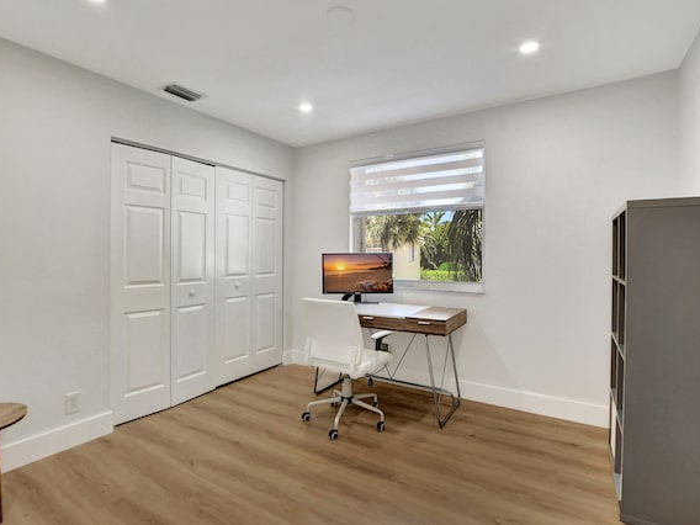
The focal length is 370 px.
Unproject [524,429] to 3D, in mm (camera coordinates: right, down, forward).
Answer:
(1290, 1236, 2778)

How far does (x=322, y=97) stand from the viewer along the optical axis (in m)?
3.03

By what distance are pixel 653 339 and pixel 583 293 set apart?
49.4 inches

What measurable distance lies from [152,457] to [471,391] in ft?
8.24

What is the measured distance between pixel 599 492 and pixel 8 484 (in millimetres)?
3283

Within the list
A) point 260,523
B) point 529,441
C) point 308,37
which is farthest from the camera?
point 529,441

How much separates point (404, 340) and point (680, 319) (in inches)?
88.7

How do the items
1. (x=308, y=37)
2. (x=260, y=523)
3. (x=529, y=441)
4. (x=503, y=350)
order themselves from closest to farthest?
(x=260, y=523)
(x=308, y=37)
(x=529, y=441)
(x=503, y=350)

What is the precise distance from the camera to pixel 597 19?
6.63 feet

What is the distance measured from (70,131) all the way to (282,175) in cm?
209

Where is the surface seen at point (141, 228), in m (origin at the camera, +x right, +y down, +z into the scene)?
(-1.63, -0.26, 2.91)

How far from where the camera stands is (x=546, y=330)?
3017mm

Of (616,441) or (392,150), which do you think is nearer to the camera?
(616,441)

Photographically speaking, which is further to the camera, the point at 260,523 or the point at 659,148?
the point at 659,148

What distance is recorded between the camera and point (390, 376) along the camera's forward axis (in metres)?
3.74

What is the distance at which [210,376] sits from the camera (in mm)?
3499

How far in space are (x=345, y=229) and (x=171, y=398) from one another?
229 centimetres

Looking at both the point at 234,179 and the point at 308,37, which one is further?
the point at 234,179

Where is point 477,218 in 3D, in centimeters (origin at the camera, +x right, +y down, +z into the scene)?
(116, -40, 342)

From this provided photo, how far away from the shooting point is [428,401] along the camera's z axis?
332cm

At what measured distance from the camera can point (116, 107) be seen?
275cm

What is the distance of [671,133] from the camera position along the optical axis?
261 cm

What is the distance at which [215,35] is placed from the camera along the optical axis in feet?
7.14
